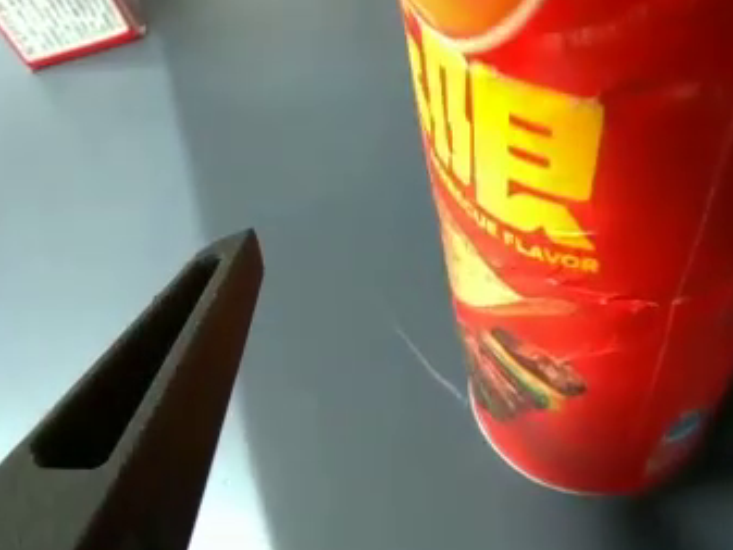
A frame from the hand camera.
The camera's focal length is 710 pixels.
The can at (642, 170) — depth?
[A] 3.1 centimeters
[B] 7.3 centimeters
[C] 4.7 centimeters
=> [B] 7.3 centimeters
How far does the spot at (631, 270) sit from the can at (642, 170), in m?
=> 0.019 meters
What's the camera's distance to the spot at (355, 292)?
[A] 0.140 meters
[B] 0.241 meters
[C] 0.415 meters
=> [B] 0.241 meters
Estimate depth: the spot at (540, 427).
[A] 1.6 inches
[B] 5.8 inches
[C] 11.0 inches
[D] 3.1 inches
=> [B] 5.8 inches
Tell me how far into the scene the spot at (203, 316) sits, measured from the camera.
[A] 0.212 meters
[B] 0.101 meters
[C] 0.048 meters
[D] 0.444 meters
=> [B] 0.101 meters
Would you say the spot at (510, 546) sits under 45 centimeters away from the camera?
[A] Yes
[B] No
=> [A] Yes
